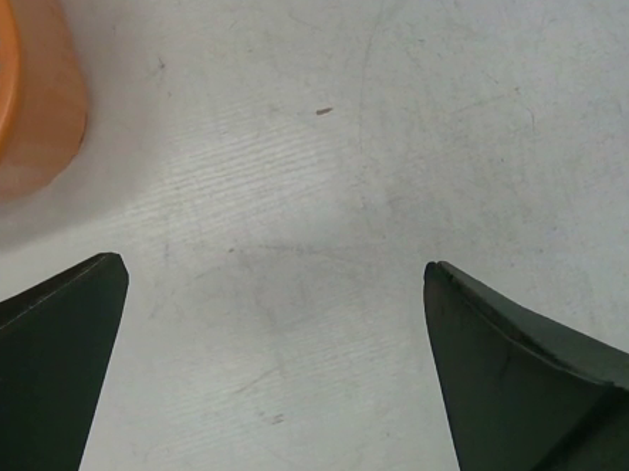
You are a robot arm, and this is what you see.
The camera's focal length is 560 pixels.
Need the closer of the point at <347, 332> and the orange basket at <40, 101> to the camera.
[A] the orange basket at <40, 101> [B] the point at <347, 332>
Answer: A
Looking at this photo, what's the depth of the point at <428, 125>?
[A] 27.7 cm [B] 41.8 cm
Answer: B
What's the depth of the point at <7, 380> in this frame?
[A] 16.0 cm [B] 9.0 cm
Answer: B
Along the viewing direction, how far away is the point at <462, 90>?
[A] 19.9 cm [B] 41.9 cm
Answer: B
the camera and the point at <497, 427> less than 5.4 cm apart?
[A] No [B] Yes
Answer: A
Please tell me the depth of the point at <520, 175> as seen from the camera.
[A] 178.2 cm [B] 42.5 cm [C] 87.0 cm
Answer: B
